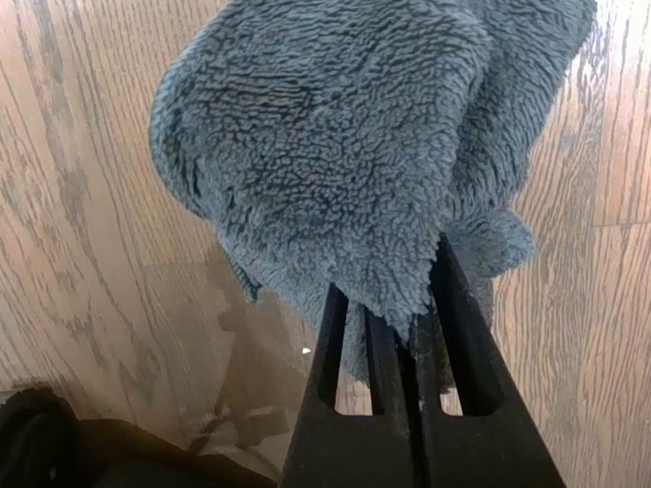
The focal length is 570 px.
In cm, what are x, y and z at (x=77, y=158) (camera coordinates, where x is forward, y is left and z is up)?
(46.2, 19.8, 6.9)

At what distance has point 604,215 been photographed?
45.1 cm

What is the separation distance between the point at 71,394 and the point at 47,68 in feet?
0.983

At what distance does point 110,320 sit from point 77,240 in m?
0.079

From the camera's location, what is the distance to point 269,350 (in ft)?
1.690

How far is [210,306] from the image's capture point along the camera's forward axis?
1.650ft

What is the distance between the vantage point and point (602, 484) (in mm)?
552

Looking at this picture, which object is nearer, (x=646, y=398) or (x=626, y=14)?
(x=626, y=14)

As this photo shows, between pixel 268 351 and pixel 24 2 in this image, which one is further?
pixel 268 351

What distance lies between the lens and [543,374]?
0.505 meters

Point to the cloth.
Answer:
[361, 124]

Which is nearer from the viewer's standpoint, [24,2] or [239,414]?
[24,2]

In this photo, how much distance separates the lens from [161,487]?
50.2 cm

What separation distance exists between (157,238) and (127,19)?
171 millimetres

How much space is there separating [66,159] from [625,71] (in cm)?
43.9

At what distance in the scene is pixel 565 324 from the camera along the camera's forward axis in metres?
0.486

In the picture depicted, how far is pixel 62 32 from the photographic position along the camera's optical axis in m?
0.427

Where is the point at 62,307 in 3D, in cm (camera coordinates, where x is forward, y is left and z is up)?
(51.2, 23.5, -5.7)
